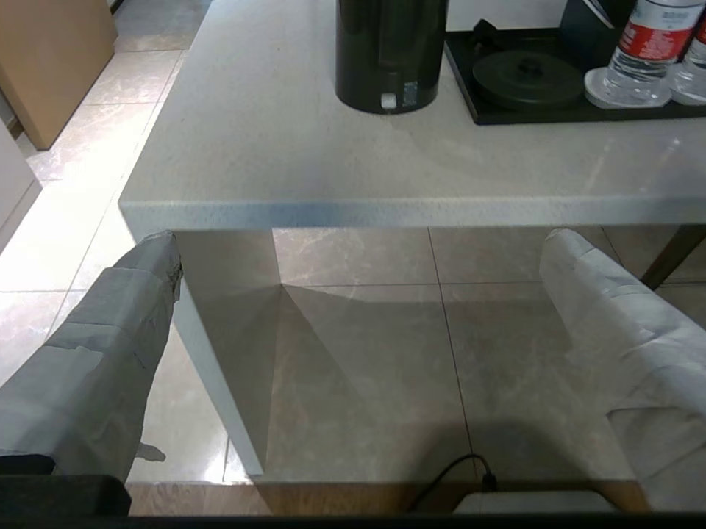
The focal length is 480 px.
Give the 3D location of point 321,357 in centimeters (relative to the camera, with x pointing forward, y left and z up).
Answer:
(135.0, 9.3, -26.4)

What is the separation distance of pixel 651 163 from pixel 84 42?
2.764 m

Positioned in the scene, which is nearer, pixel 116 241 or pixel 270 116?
pixel 270 116

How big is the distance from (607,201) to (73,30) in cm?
268.5

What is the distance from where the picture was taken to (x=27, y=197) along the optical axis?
1.751m

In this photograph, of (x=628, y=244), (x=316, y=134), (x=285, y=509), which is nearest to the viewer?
(x=316, y=134)

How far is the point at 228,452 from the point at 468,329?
2.439 feet

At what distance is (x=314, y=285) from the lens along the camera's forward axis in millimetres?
1521

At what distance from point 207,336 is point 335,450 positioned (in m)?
0.644

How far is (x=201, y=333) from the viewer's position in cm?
65.6

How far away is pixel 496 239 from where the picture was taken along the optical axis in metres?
1.653

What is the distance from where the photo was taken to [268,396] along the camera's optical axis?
3.953 ft

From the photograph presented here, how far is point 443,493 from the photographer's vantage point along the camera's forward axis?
1.111 m

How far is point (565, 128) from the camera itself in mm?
587

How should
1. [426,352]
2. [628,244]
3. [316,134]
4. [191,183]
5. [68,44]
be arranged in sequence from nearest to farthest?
[191,183], [316,134], [426,352], [628,244], [68,44]

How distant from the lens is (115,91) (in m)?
2.435

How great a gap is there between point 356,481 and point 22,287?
4.063 ft

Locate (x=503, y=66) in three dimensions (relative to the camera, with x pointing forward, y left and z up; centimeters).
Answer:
(64.5, -19.7, 26.1)

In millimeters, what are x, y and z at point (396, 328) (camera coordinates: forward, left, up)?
(1414, -126, -187)

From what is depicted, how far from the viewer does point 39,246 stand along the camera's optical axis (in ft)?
5.335

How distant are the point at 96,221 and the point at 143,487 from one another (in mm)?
1032

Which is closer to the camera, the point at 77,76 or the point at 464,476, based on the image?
the point at 464,476

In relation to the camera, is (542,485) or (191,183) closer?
(191,183)
